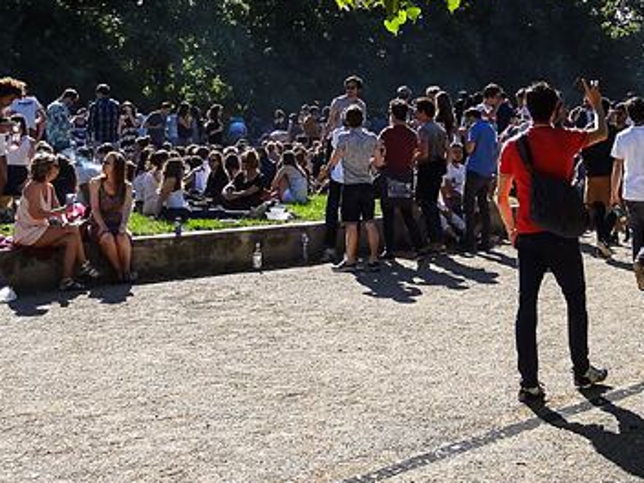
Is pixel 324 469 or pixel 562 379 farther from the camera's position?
pixel 562 379

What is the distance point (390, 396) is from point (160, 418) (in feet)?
4.80

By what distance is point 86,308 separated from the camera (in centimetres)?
1035

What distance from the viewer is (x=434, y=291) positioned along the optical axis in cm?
1166

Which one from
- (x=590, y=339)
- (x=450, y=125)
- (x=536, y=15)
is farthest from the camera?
(x=536, y=15)

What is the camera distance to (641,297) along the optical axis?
11.2m

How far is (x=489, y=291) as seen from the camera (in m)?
11.6

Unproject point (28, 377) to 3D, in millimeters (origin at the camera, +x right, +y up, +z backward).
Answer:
(-1959, -908, -7458)

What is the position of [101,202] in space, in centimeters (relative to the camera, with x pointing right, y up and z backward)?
(-233, 42, -1177)

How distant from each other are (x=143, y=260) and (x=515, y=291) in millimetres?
4075

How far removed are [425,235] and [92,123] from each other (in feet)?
19.0

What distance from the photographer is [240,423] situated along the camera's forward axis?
248 inches

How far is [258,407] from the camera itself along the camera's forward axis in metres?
6.70

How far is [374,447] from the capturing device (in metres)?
5.84

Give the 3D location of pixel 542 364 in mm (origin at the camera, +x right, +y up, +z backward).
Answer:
(1540, -860, -7972)

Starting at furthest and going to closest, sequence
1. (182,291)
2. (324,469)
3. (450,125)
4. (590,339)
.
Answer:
(450,125) > (182,291) > (590,339) > (324,469)

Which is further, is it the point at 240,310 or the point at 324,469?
the point at 240,310

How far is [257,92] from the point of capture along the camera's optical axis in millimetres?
50978

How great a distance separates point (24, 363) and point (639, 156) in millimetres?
7032

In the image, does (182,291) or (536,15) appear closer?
(182,291)

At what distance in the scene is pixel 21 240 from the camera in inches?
440

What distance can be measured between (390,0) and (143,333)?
3.43 m

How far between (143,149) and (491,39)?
1721 inches
